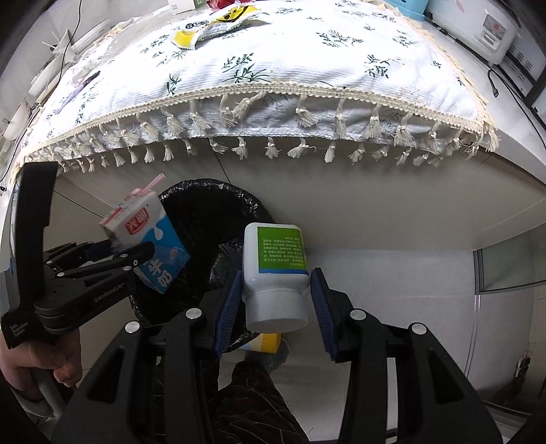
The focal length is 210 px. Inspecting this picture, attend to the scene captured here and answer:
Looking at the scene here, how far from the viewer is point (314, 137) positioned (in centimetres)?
18.4

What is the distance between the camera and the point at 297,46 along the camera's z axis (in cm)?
12.7

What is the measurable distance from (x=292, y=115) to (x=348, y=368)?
1004 mm

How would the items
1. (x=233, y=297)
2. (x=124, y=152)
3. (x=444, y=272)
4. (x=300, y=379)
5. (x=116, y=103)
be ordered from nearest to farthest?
(x=233, y=297), (x=116, y=103), (x=124, y=152), (x=300, y=379), (x=444, y=272)

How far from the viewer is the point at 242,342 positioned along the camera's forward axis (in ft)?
0.877

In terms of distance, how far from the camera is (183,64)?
13.0 cm

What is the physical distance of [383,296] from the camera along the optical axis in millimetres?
839

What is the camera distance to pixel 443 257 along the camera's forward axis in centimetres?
85.9

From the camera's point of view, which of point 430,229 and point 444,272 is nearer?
point 430,229

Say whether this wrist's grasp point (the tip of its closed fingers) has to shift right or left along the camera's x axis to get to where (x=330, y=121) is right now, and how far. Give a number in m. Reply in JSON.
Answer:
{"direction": "right", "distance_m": 0.044}

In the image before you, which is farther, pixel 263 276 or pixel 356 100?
pixel 356 100

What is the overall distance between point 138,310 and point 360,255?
0.869 m

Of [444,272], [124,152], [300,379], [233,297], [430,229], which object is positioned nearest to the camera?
[233,297]

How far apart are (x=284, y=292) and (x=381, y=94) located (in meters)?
0.153

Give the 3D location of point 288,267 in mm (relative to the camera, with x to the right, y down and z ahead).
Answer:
(6, 25, 115)

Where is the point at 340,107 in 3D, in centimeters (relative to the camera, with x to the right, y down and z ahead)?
(4.8, -9.0, 14.1)

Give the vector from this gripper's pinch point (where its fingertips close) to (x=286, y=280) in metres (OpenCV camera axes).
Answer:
(0.003, -0.006, -0.020)

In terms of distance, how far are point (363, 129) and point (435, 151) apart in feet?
0.278

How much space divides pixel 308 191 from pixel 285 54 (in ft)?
0.788

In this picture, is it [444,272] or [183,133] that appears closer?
[183,133]

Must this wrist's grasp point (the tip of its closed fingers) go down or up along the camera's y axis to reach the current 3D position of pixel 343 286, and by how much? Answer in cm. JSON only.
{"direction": "down", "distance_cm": 24.0}

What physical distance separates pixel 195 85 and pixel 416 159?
0.244m

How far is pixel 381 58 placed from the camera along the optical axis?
124 mm

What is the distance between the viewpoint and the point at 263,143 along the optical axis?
0.206 m

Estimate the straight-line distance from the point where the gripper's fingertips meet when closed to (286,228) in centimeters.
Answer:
3.4

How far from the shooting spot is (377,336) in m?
0.061

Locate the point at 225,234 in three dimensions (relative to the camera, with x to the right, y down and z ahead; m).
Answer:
(-0.130, 0.029, 0.502)
